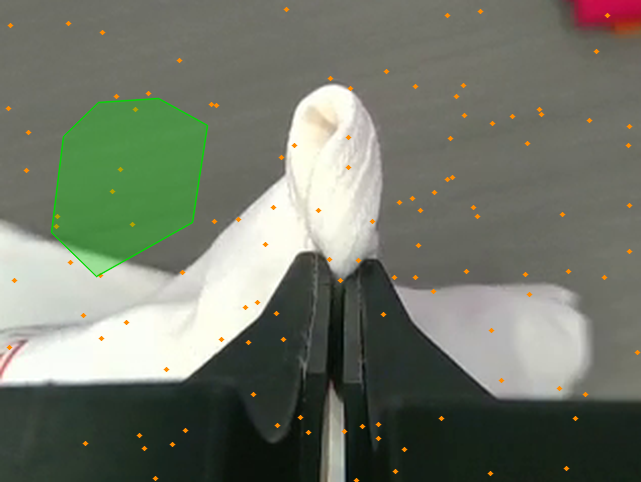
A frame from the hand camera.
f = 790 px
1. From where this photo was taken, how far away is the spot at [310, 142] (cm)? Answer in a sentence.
From the viewpoint of this photo, the spot at [310, 142] is 15.0 cm away.
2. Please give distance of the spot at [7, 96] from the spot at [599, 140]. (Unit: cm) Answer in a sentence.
The spot at [7, 96] and the spot at [599, 140] sit about 48.3 cm from each other.
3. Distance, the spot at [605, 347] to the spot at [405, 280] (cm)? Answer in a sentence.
The 3D distance between the spot at [605, 347] and the spot at [405, 280] comes to 13.5 cm.
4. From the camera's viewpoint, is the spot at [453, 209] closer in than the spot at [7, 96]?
yep
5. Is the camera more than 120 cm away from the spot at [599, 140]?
nope
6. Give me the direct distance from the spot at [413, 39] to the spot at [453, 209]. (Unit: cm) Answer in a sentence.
As the crow flies, the spot at [413, 39] to the spot at [453, 209] is 13.6 cm.
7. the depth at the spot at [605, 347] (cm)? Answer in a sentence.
From the look of it, the spot at [605, 347] is 49.1 cm from the camera.
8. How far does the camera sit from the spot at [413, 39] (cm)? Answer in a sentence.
From the viewpoint of this photo, the spot at [413, 39] is 57.9 cm away.
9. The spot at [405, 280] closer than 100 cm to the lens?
yep
